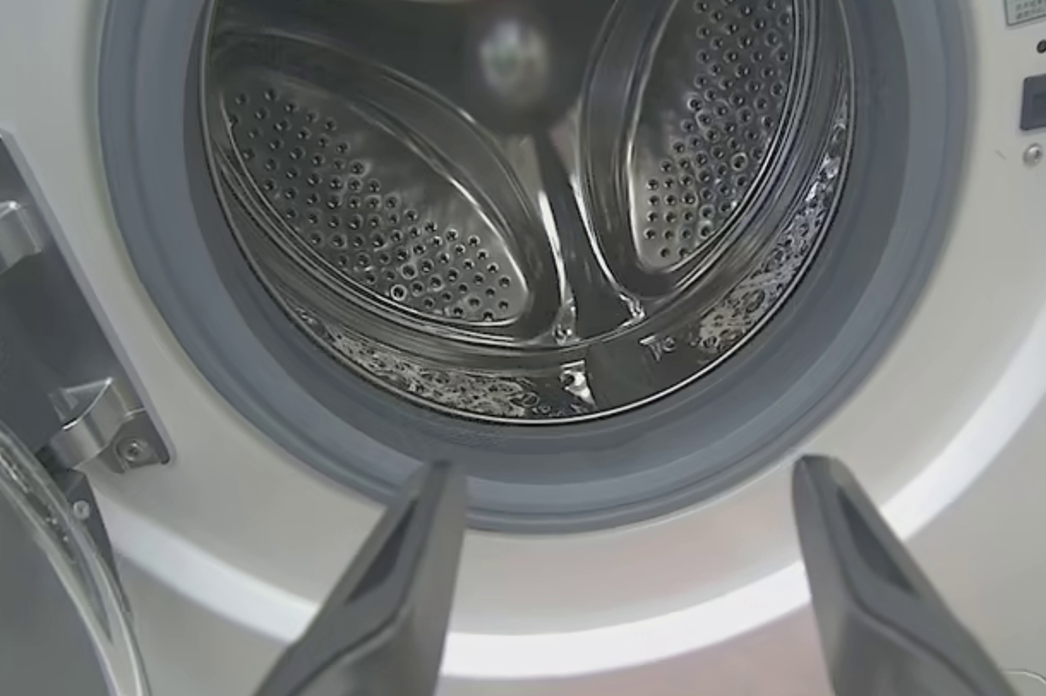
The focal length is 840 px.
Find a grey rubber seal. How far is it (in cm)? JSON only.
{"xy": [619, 468], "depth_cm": 40.8}
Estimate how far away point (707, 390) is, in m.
0.423
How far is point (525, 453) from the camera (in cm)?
41.4
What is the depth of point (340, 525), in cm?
40.0
